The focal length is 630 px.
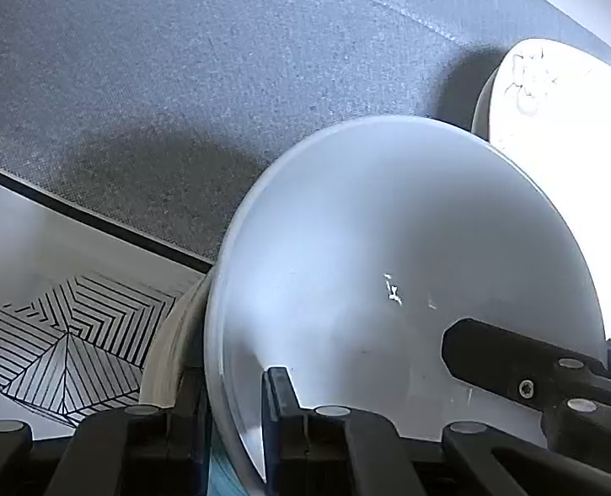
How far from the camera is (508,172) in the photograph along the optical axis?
0.542 feet

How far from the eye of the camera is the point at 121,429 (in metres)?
0.092

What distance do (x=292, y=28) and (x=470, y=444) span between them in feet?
0.897

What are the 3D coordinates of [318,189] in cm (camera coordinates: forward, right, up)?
(15.8, 0.3, 1.5)

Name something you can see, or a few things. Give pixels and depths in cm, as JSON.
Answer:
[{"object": "large white bowl", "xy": [393, 274], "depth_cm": 18.5}]

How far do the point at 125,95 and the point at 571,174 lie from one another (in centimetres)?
25.9

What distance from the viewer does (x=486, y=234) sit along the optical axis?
0.579 feet

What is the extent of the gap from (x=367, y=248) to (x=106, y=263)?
111 mm

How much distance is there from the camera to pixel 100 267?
0.772 feet

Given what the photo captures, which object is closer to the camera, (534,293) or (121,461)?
(121,461)

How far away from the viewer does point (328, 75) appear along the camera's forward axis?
1.041ft

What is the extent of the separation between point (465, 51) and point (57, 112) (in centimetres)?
24.5

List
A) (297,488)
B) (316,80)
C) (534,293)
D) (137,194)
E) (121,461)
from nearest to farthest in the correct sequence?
(121,461), (297,488), (534,293), (137,194), (316,80)

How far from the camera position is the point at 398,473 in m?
0.083

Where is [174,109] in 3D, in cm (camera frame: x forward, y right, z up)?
(27.5, -5.8, 6.3)

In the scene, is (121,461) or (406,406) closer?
(121,461)

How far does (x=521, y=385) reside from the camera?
6.54 inches

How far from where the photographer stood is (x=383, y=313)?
19.0 cm
